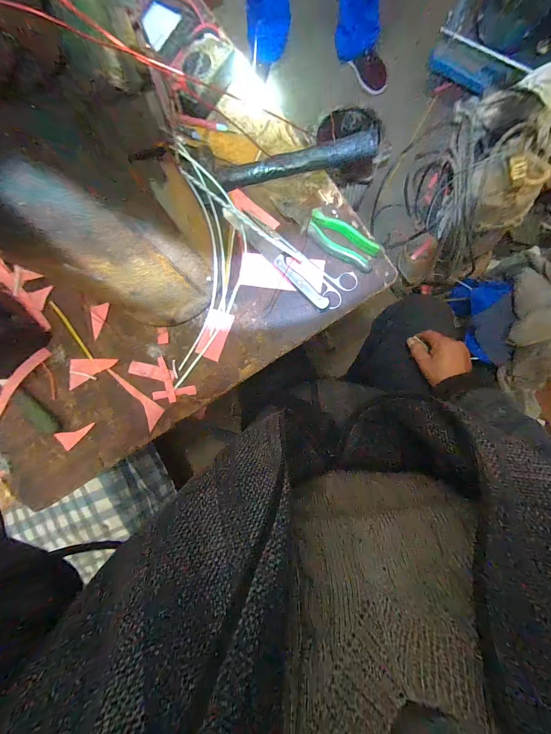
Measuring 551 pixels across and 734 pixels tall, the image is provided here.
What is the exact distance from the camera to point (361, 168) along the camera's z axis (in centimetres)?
75.8

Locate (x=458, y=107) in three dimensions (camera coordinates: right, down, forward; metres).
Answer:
(0.667, -0.947, 0.991)

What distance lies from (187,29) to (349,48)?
102.9 centimetres

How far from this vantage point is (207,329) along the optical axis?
1.475ft

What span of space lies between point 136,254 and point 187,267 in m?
0.09

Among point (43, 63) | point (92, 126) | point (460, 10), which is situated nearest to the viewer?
point (43, 63)

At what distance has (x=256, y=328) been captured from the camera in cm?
44.4

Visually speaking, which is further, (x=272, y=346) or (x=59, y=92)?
(x=272, y=346)

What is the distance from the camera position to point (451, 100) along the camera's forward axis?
98.4cm

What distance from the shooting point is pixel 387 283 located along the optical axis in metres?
0.43

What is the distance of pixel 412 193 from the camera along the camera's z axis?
39.67 inches

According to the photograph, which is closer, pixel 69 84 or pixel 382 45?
pixel 69 84

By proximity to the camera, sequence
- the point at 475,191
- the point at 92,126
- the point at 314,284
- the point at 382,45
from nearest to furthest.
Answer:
the point at 92,126 < the point at 314,284 < the point at 475,191 < the point at 382,45

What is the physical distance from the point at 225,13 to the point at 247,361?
158.9 cm

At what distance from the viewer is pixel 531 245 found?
3.011 feet

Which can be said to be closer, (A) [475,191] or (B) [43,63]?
(B) [43,63]

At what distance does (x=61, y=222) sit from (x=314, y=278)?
1.058ft

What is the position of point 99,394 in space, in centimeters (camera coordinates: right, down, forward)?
(-30.0, 4.6, 46.1)

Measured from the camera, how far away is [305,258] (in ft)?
1.43

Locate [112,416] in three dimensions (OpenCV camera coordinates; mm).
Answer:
(-279, 85, 465)

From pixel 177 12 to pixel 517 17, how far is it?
41.15 inches

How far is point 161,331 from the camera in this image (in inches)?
17.76

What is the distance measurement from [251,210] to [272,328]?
0.20 meters
